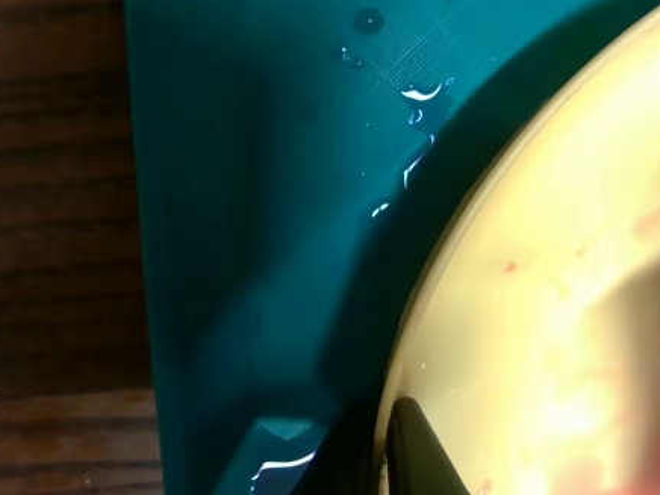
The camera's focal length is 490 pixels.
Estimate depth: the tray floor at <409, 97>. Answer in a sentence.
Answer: I'd say 8.1 centimeters.
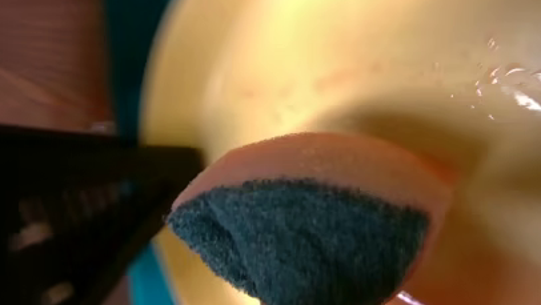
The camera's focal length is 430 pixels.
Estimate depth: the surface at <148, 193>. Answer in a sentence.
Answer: I'd say 15.3 centimeters.
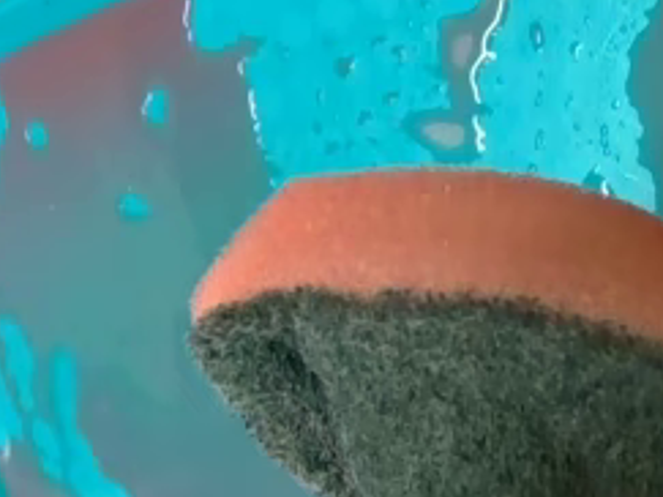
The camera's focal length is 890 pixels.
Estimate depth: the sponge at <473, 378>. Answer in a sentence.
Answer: I'd say 8.1 centimeters.
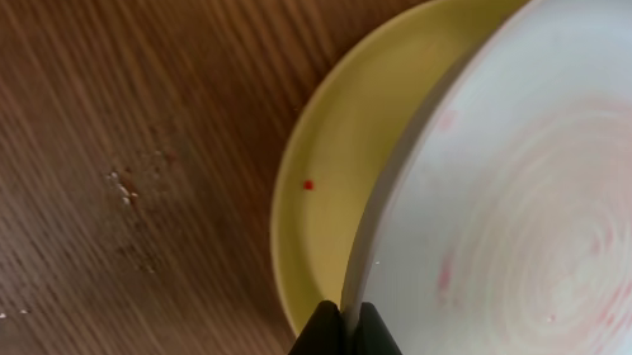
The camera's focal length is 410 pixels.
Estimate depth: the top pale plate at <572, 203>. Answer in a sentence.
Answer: I'd say 11.4 centimeters.
